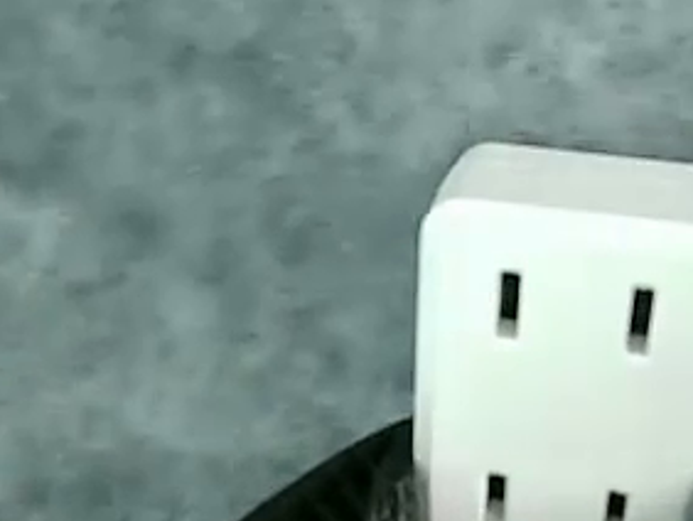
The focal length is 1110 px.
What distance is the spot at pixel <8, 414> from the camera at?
134 millimeters
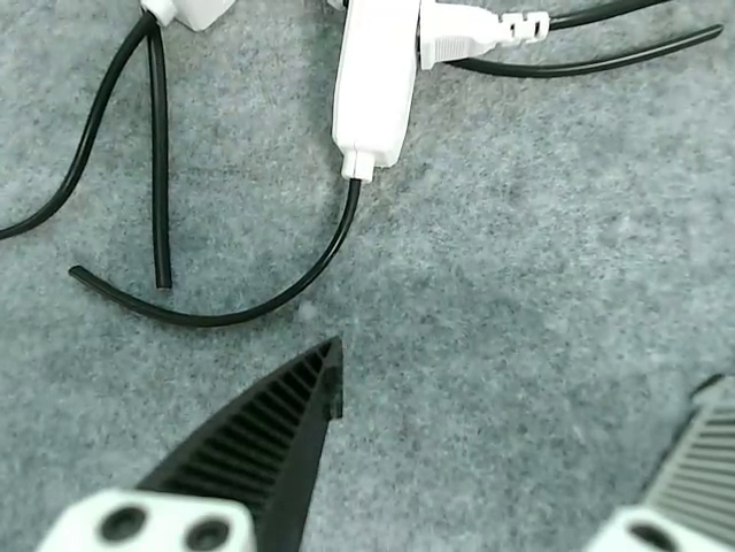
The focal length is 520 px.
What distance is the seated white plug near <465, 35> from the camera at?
151 millimeters
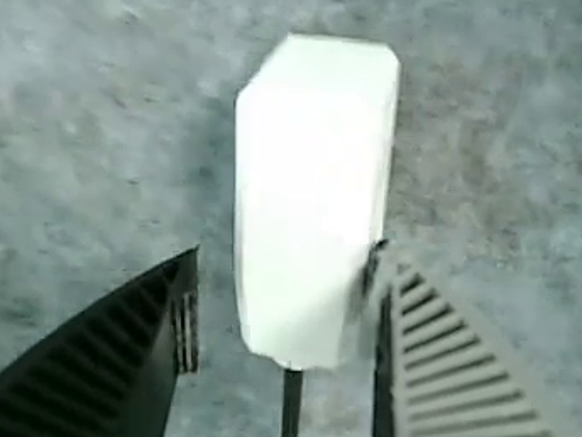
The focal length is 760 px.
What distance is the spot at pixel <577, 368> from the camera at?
162 millimeters
